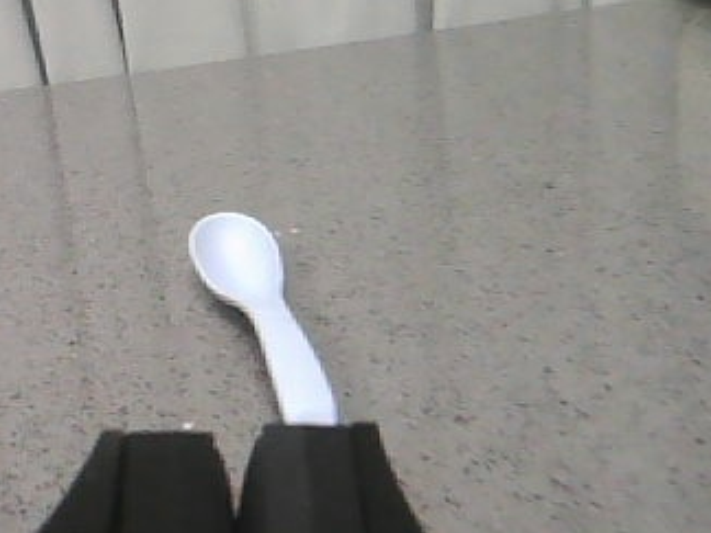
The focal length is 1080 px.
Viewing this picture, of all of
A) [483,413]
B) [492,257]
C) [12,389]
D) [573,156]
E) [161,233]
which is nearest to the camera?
[483,413]

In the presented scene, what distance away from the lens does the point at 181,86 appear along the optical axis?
747 mm

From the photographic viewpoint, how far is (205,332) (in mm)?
416

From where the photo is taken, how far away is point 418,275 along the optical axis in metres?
0.45

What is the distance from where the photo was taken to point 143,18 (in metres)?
0.77

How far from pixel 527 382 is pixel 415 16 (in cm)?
51.2

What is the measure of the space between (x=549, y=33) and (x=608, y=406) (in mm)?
485

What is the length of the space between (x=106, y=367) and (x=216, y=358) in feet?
0.14

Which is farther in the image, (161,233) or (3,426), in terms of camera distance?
(161,233)

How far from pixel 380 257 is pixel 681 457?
0.560 ft

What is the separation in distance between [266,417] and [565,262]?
15.9cm

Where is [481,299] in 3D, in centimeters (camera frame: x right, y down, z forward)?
(4.8, 1.3, 42.8)

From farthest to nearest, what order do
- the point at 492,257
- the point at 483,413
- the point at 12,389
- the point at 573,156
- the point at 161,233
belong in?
the point at 573,156, the point at 161,233, the point at 492,257, the point at 12,389, the point at 483,413

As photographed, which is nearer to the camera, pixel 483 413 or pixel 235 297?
pixel 483 413

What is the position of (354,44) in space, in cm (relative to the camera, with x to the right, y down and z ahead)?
(-0.1, -16.6, 81.3)

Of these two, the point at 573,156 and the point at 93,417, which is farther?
the point at 573,156

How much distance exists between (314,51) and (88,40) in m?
0.17

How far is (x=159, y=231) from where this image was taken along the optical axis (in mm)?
511

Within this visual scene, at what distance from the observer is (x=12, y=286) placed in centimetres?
46.7

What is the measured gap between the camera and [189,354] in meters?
0.40

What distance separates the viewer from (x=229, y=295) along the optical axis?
41.1 centimetres

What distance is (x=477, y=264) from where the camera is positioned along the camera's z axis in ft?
1.50

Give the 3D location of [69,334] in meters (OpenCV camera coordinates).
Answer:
(-0.113, 0.027, 0.422)
